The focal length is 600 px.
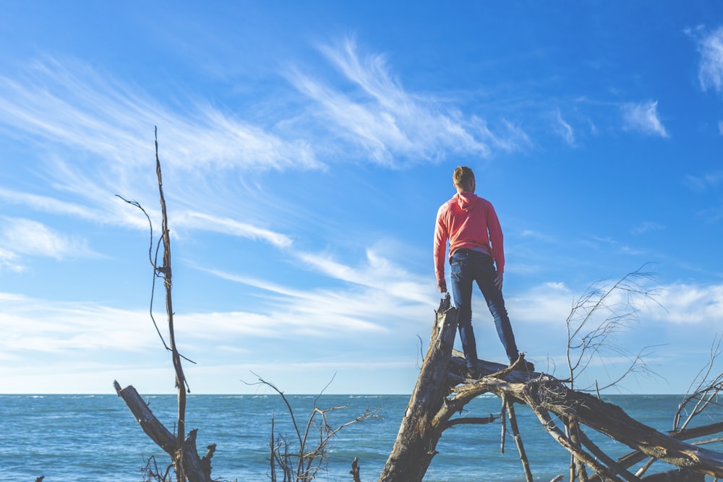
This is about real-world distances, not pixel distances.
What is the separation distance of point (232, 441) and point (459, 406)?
22738 millimetres

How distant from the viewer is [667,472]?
4211mm

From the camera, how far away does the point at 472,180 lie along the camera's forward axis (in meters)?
4.82

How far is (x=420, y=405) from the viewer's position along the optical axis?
4531mm

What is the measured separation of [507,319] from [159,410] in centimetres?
4850

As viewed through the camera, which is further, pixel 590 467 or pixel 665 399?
pixel 665 399

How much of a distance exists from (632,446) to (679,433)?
46 cm

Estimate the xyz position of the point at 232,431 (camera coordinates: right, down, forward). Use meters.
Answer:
(-6.39, 9.42, 29.61)

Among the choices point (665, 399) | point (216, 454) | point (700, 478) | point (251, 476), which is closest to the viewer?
point (700, 478)

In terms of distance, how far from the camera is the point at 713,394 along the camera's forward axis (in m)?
4.39

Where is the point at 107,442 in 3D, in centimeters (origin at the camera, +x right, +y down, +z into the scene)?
(-1019, 809, 2397)

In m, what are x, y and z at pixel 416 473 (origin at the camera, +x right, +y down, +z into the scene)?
(0.41, 1.75, 4.49)

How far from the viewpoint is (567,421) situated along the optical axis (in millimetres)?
3836

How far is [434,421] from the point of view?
4477 millimetres

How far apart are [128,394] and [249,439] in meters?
23.8

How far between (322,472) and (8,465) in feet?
34.2

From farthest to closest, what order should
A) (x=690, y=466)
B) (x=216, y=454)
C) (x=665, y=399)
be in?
(x=665, y=399)
(x=216, y=454)
(x=690, y=466)

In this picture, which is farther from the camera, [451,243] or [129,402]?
[451,243]

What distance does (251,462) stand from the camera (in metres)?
19.3

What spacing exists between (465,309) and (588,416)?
45.7 inches

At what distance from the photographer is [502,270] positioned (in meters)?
4.68

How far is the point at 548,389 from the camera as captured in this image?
3.85 metres

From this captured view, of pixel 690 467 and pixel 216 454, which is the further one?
pixel 216 454
